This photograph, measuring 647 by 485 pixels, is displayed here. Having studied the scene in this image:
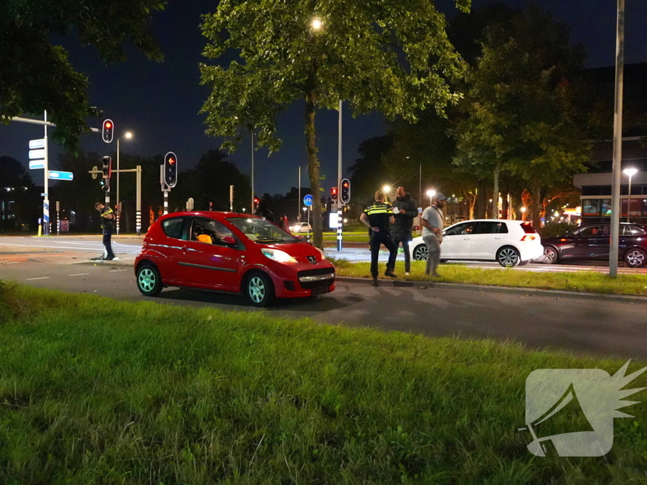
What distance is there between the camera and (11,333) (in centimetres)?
585

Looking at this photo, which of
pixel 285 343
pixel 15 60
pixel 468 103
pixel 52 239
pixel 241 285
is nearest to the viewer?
pixel 285 343

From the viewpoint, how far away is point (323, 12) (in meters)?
12.0

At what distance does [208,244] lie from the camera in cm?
950

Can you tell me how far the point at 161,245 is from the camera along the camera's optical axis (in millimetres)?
10084

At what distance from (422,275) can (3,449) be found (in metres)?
10.2

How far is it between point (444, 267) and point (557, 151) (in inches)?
585

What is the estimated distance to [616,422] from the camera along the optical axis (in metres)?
3.48

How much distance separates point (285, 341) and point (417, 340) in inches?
56.2

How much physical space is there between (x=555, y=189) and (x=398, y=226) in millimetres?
35932

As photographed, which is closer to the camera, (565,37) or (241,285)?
(241,285)

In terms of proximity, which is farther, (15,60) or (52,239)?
(52,239)

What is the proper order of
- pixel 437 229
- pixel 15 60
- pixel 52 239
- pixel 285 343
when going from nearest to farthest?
1. pixel 285 343
2. pixel 15 60
3. pixel 437 229
4. pixel 52 239

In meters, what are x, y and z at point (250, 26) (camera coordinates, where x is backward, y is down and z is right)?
(-13.57, -5.38, -1.82)

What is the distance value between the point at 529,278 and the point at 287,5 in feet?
27.1

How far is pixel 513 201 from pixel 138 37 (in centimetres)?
4949

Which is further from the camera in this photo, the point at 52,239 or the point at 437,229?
the point at 52,239

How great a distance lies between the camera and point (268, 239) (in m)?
9.56

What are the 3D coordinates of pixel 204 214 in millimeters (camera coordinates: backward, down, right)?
(-9864, -501, -2147)

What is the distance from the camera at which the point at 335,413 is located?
362 centimetres

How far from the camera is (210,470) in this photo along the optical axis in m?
2.93

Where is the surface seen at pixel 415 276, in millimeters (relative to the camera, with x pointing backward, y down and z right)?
(-12418, 778, 2091)

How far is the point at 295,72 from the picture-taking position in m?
13.4
